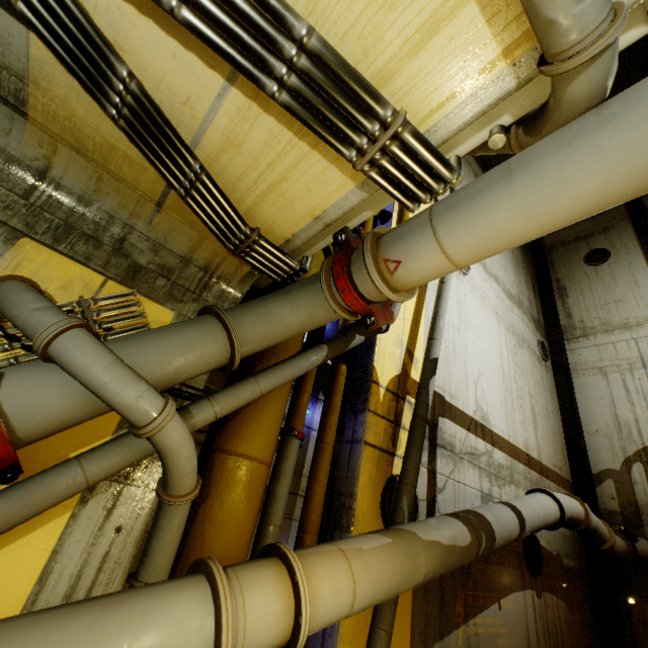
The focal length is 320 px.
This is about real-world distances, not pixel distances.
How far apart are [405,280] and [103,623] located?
8.44 feet

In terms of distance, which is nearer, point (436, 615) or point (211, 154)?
point (211, 154)

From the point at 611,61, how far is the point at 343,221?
186cm

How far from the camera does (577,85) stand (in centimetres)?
152

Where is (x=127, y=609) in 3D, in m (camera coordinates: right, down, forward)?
(-1.00, 1.44, 1.64)

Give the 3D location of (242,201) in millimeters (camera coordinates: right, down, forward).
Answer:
(-711, -1065, 2828)

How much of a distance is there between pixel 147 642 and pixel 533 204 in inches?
117

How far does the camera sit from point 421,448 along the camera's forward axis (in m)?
4.67

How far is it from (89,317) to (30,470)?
3.89 ft

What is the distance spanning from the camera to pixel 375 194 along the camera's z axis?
263cm

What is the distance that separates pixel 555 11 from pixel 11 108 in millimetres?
3567

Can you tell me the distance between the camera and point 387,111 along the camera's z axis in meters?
1.87

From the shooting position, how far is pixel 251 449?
320cm

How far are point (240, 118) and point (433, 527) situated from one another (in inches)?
161

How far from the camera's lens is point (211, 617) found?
70.5 inches

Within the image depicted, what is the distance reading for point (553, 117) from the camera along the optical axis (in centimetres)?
175

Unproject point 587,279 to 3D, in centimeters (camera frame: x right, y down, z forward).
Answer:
(1035, -173, 1271)

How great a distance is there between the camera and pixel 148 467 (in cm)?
280

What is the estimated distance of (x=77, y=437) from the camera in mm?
2547

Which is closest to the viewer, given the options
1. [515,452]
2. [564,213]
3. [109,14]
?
[564,213]

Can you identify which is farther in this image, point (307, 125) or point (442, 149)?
point (442, 149)

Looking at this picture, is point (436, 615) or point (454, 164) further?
point (436, 615)

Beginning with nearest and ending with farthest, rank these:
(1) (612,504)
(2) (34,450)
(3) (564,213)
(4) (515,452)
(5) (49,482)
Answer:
(3) (564,213)
(5) (49,482)
(2) (34,450)
(4) (515,452)
(1) (612,504)
